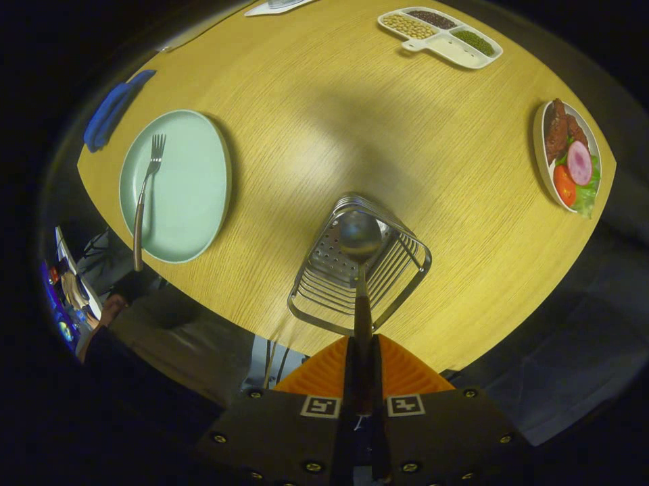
Question: How much distance separates the camera from point [480, 159]?
Answer: Roughly 187 mm.

Question: What's nearer the camera in this picture, the plate @ [192, 196] or point [403, 100]?
Answer: Point [403, 100].

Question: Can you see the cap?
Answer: No.

Question: Kindly provide the distance between the holder @ [332, 260] and point [270, 101].
Answer: Roughly 218 mm.

Question: Depth of the table @ [347, 101] from the viewer?
Answer: Roughly 184 mm.

